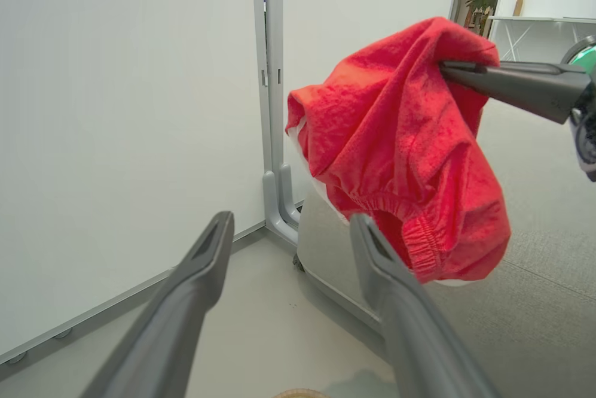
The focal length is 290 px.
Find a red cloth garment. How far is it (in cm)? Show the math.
Position in the image: (385, 138)
Edges: (306, 159), (478, 147)
Apparent size = sqrt((478 - 306)^2 + (159 - 147)^2) = 172 px
Actual size: about 10.8 cm
Distance = focal length * actual size / apparent size = 290 * 10.8 / 172 = 18.2 cm
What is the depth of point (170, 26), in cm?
52.4
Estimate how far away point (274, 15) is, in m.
0.666
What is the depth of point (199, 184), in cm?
69.0
